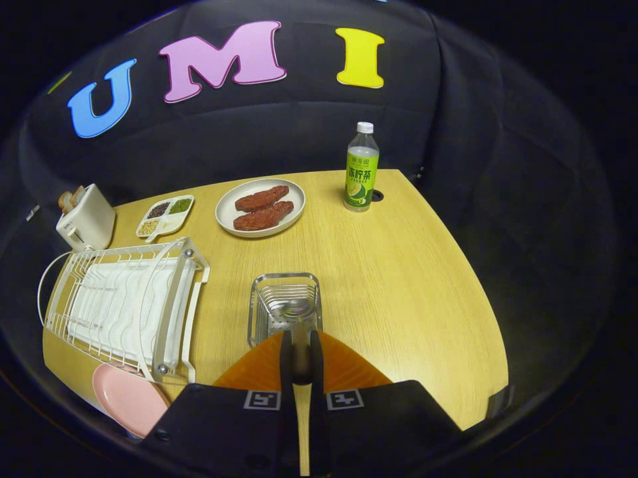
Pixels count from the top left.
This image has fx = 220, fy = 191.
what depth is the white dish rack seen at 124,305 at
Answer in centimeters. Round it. Approx. 27 centimeters
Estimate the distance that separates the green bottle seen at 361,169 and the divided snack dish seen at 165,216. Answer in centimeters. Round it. Approx. 49 centimeters
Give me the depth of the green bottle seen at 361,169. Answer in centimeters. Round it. Approx. 40 centimeters
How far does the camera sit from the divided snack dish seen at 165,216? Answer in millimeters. Approx. 462 millimeters
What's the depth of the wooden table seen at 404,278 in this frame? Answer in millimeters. Approx. 350 millimeters
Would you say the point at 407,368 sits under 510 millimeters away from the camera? Yes
